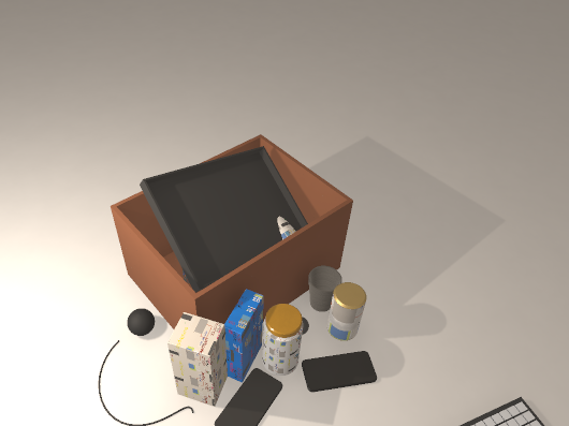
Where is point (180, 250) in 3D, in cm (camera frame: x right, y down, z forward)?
(-19.2, 7.0, 93.4)

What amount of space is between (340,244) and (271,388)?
0.353m

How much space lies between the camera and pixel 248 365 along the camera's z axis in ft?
3.271

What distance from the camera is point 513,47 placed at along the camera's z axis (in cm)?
210.6

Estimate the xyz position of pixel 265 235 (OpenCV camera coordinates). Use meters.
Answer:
(-0.040, 0.048, 1.078)

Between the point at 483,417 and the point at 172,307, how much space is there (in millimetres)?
625

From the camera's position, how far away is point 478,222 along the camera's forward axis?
53.48 inches

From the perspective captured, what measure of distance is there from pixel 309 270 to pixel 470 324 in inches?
14.54

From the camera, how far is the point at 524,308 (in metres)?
1.165

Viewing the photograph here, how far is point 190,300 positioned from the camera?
2.913ft

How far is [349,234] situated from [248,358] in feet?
1.507

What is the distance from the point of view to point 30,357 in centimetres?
100.4

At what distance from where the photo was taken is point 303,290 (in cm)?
114.9

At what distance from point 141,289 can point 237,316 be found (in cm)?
33.7

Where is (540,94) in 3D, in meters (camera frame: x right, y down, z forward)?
(0.904, -0.417, 1.846)

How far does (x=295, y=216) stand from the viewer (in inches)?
45.07

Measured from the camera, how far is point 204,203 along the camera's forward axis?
1031 millimetres
